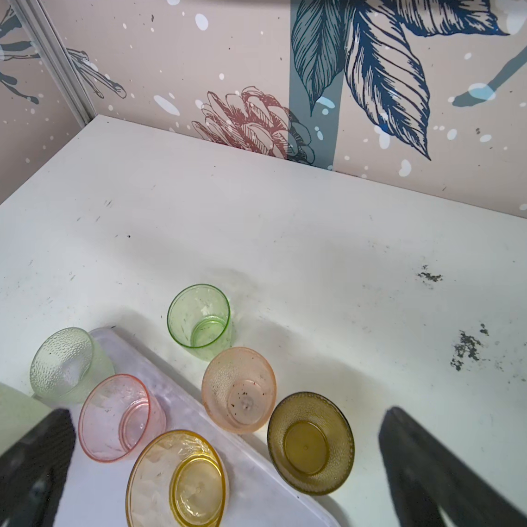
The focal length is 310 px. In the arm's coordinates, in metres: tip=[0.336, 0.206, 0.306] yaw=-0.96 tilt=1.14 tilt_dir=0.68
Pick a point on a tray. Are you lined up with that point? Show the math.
Tray: pixel (264, 502)
Going straight down, the gripper lands at: (271, 481)
Gap right in the image ≈ -0.009 m
Gap up in the image ≈ -0.017 m
Image right, in the arm's axes = (cos(yaw), sin(yaw)) = (cos(-0.96), sin(-0.96)) = (0.574, -0.819)
Image up, in the arm's axes = (-sin(yaw), cos(yaw)) = (0.819, 0.574)
Move = gap right · image right + gap up · image up = -0.009 · (0.574, -0.819) + (-0.017) · (0.819, 0.574) = (-0.019, -0.002) m
Target = tip + move = (0.336, 0.206) + (-0.019, -0.002) = (0.317, 0.204) m
Length of the move = √((-0.019)² + (-0.002)²) = 0.019 m
Lined up (within 0.02 m)? 0.019 < 0.02, so yes
